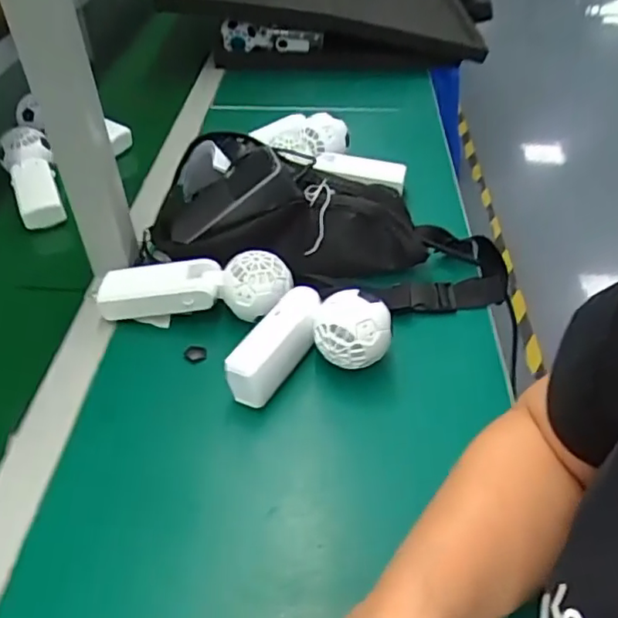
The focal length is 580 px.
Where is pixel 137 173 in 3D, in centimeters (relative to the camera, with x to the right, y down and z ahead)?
(-25.0, -19.8, 85.0)

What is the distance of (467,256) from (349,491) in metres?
0.28

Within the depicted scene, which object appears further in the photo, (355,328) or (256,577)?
(355,328)

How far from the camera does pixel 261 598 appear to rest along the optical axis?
1.164 ft

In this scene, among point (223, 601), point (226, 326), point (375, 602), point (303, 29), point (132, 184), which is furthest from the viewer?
point (303, 29)

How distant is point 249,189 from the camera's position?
1.794ft

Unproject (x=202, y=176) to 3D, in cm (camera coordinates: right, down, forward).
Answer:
(-11.0, -13.7, 59.9)

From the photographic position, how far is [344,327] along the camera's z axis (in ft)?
1.49

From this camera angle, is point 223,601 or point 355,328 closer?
point 223,601

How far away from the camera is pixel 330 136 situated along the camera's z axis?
2.356 ft

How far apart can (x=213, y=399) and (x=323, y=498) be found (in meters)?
0.12

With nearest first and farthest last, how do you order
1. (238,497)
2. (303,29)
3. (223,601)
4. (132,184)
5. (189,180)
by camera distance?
(223,601), (238,497), (189,180), (132,184), (303,29)

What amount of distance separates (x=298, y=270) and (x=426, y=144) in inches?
23.62

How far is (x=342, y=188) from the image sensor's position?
0.59m

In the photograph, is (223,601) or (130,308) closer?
(223,601)

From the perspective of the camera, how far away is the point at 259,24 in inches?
39.18

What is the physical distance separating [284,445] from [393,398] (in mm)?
104

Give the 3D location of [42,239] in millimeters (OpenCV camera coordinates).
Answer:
(-318, -82, 693)

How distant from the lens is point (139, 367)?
49.7 centimetres

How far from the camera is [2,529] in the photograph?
39.2cm

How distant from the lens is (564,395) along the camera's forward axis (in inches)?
12.57

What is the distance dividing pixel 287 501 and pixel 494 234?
167.8cm

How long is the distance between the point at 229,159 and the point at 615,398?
1.387ft
